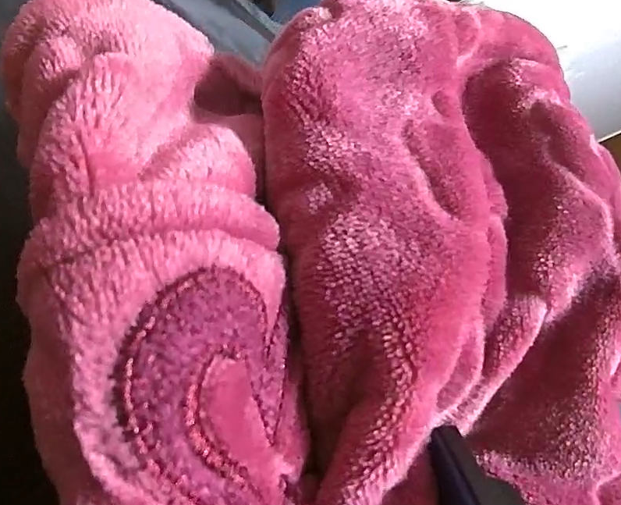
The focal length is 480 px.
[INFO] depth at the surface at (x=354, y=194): 0.12 metres
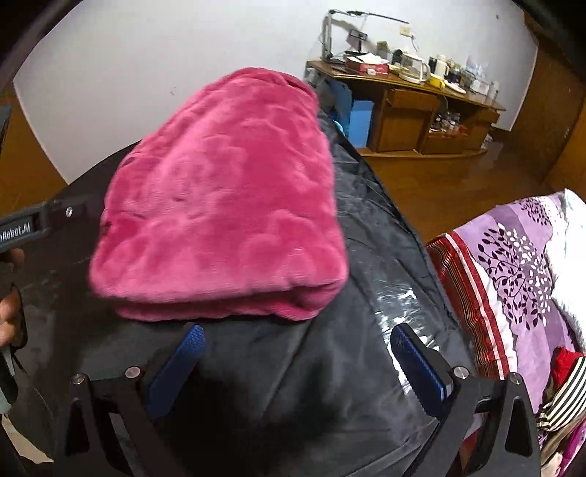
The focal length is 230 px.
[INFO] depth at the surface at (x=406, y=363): 0.09 metres
